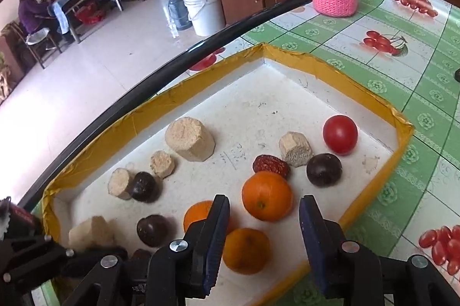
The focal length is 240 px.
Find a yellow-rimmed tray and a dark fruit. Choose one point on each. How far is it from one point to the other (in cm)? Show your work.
Yellow-rimmed tray: at (262, 92), depth ≈ 24.5 cm
Dark fruit: at (324, 169), depth ≈ 16.8 cm
Offset across the image ≈ 8.4 cm
Depth offset = 24.5 - 16.8 = 7.7 cm
Total distance = √(offset across the image² + depth offset²) = √(8.4² + 7.7²) = 11.4 cm
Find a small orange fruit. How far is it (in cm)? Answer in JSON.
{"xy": [247, 252], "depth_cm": 13.3}
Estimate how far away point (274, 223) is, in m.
0.167
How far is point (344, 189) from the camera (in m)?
0.176
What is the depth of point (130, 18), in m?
2.430
